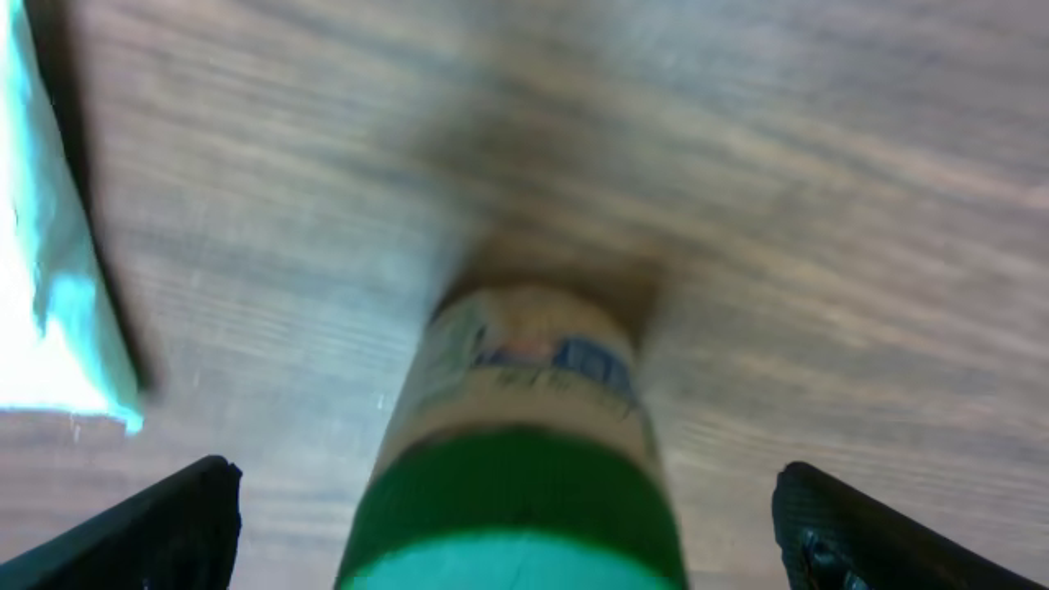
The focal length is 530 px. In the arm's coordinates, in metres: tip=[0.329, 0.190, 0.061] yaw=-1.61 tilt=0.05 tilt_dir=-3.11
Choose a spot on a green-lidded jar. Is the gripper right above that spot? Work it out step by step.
Green-lidded jar: at (515, 499)
Spot straight below the gripper: (518, 487)
Error right in the image ≈ 0.000 m
Error up in the image ≈ 0.006 m, after correcting for the viewing angle (in raw pixels, the point is below the landing spot)
Image right, in the arm's axes = (cos(yaw), sin(yaw)) = (cos(-1.61), sin(-1.61)) = (-0.039, -0.999)
Image up, in the arm's axes = (-sin(yaw), cos(yaw)) = (0.999, -0.039)
Move = error right × image right + error up × image up = 0.000 × (-0.039, -0.999) + 0.006 × (0.999, -0.039) = (0.006, 0.000) m
Goal = tip + move = (0.329, 0.190) + (0.006, 0.000) = (0.335, 0.190) m
Length of the move = √(0.006² + 0.000²) = 0.006 m
Lined up (within 0.02 m)? 0.006 < 0.02, so yes
